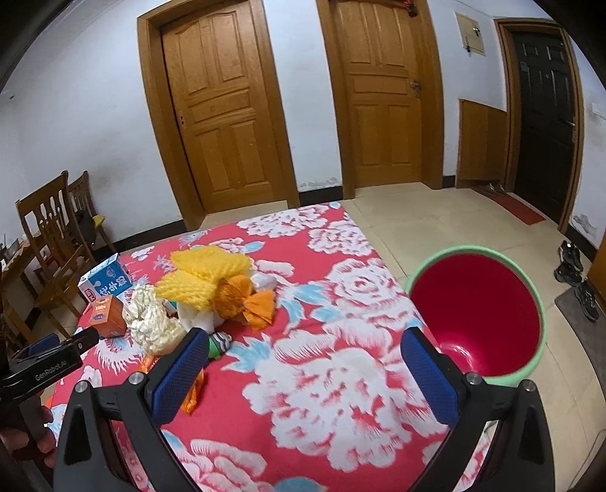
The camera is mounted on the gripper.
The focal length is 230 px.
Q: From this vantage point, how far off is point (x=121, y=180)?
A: 1428mm.
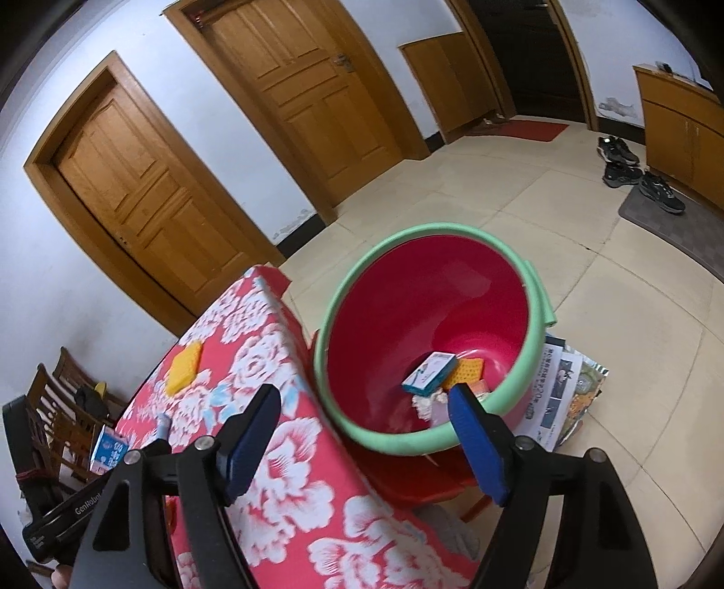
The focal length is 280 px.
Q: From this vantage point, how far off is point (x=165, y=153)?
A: 1228mm.
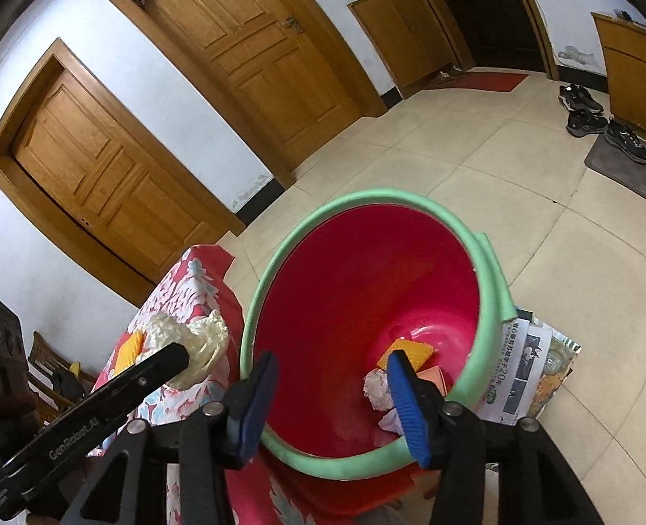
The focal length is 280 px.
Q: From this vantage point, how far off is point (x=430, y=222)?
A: 220mm.
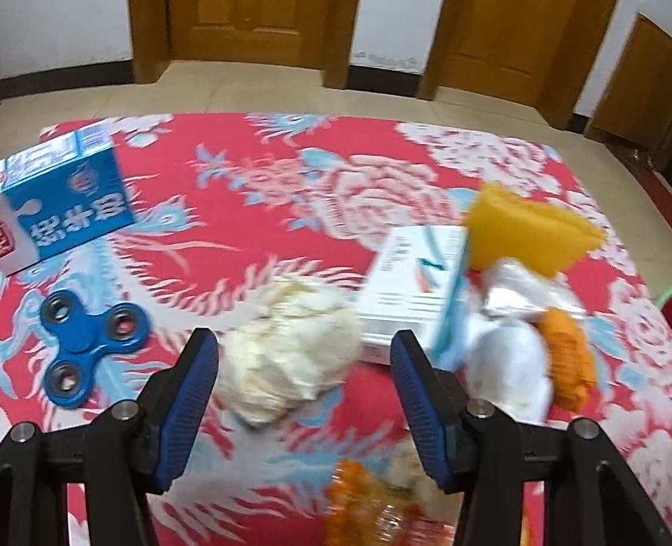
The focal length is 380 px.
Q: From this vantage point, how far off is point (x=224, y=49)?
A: 1556mm.
